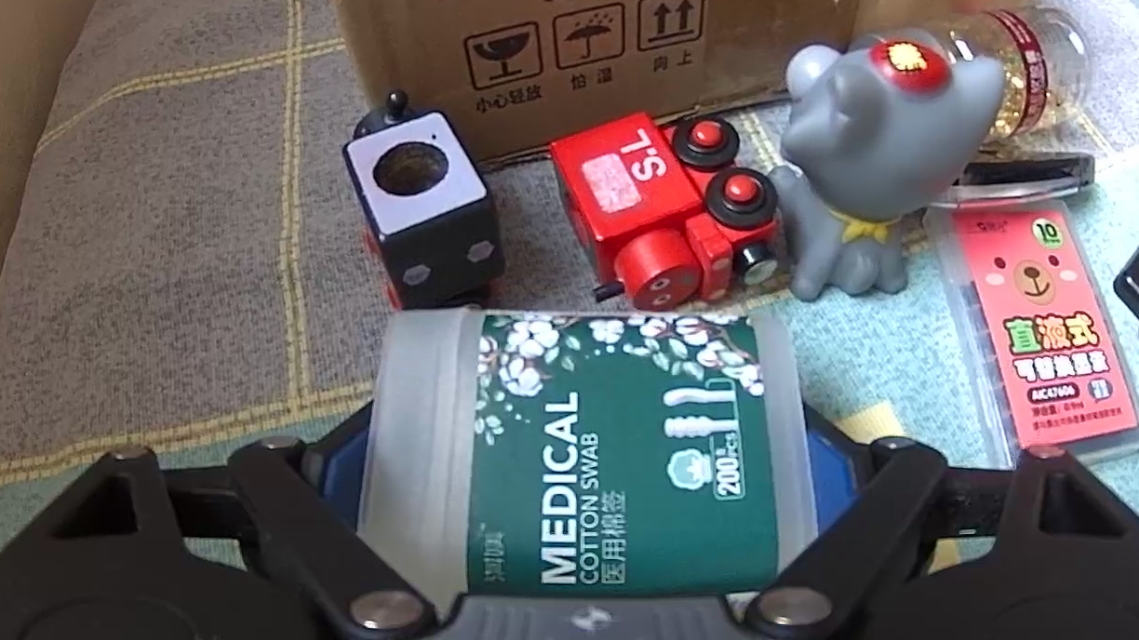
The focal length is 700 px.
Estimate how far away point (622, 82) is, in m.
0.204
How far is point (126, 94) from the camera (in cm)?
24.3
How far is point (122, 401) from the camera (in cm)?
16.8
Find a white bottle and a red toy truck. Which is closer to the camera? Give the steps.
White bottle: at (543, 453), depth ≈ 11.6 cm
Red toy truck: at (663, 214), depth ≈ 17.3 cm
Depths: 11.6 < 17.3
Closer: white bottle
